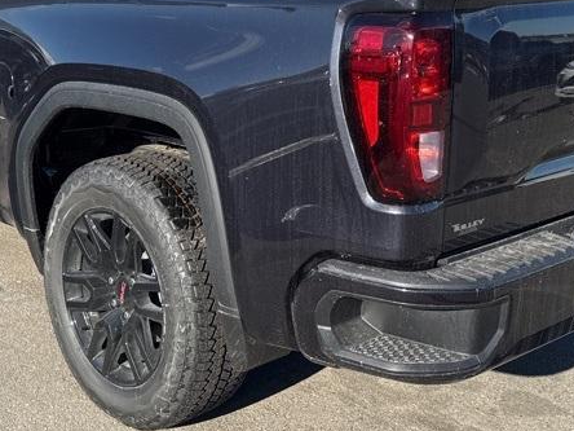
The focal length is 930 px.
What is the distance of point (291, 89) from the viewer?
232 cm

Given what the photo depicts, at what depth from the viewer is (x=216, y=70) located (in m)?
2.51

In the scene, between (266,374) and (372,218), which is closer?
(372,218)

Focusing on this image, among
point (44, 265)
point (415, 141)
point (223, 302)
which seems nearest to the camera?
point (415, 141)

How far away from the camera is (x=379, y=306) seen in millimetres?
2369

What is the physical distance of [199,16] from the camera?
8.52 feet

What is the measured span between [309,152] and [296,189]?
111 mm

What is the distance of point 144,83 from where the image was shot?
8.94ft

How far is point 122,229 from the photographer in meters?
3.02

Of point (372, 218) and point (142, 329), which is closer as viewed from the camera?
point (372, 218)

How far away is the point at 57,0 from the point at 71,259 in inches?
35.0

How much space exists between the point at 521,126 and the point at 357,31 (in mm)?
538

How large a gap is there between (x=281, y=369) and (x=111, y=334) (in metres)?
0.74

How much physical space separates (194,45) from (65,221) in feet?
2.96

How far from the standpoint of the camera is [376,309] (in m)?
2.38

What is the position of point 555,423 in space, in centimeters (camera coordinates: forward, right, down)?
(322, 88, 68)

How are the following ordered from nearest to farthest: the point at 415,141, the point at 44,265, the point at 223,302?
the point at 415,141 → the point at 223,302 → the point at 44,265

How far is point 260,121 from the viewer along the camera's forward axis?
2.40m

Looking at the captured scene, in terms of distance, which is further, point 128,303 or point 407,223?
point 128,303

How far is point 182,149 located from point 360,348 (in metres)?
0.97

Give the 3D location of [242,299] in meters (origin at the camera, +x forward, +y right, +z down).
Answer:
(2.61, -0.13, 0.23)

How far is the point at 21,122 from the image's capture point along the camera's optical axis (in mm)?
3211

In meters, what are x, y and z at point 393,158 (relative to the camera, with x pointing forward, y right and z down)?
(2.23, 0.25, -0.14)
